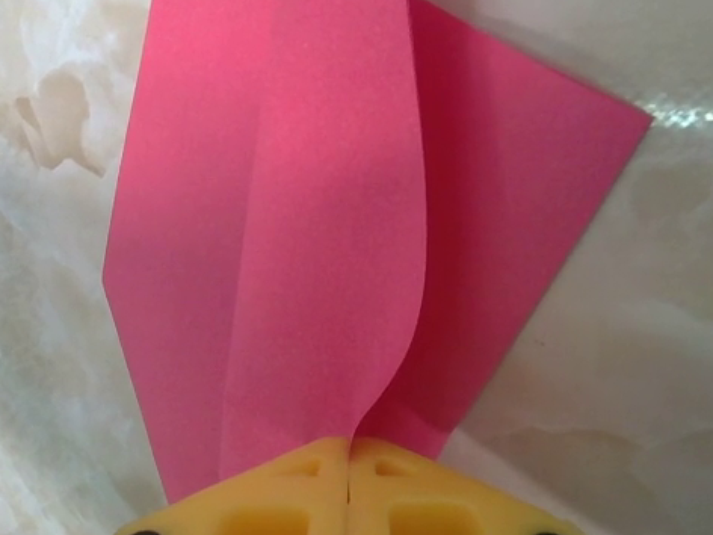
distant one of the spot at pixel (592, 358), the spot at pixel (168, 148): The spot at pixel (168, 148)
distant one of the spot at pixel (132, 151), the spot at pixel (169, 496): The spot at pixel (169, 496)
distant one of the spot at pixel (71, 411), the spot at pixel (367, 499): The spot at pixel (71, 411)
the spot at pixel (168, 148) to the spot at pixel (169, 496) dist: 99mm
